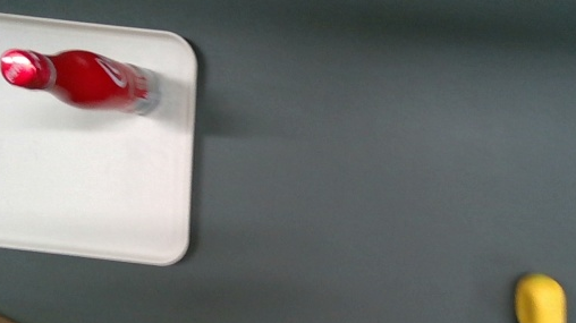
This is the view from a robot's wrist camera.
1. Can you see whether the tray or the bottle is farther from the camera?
tray
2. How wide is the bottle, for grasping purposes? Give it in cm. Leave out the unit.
4.8
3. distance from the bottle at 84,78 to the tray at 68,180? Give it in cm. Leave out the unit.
18.8
